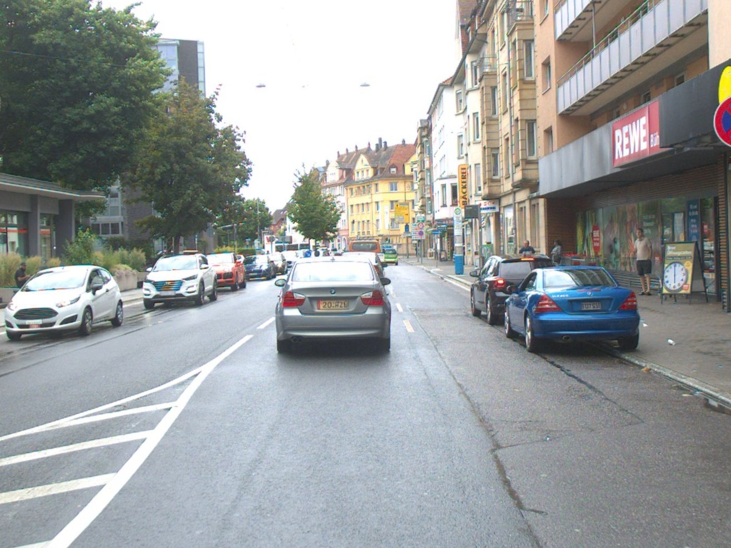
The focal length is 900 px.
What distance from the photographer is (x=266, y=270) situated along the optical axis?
5373 cm

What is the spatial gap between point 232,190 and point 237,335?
43.6 metres

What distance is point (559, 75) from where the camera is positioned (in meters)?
33.5

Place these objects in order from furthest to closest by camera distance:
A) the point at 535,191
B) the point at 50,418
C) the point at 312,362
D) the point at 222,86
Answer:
the point at 222,86, the point at 535,191, the point at 312,362, the point at 50,418

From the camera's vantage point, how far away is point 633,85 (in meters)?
27.4

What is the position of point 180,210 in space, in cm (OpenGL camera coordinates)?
(-1155, 379, -5611)

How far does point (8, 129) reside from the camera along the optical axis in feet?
175

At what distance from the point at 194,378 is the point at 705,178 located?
15438 millimetres

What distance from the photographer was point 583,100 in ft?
99.3

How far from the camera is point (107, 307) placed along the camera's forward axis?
67.0 ft

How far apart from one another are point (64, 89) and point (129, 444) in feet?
157

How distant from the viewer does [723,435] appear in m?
7.66

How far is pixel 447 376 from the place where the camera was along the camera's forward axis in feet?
36.0

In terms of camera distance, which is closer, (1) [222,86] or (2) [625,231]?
(2) [625,231]

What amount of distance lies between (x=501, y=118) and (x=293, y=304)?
123 ft

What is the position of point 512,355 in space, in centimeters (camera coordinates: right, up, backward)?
(214, -114, -1311)

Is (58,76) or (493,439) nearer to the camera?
(493,439)

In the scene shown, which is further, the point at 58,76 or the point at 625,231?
the point at 58,76

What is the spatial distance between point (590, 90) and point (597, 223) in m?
6.19

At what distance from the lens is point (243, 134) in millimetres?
66715

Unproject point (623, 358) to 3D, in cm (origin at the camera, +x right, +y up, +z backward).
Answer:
(383, -119, -1332)

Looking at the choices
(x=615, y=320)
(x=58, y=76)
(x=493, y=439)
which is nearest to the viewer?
(x=493, y=439)

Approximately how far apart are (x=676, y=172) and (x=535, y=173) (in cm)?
1501
